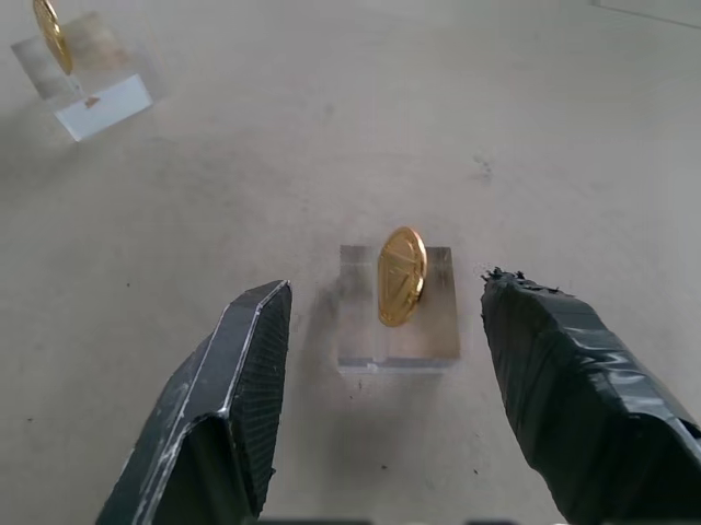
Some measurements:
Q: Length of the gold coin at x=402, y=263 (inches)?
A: 1 in.
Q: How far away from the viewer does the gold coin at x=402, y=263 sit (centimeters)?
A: Roughly 12 cm from the viewpoint.
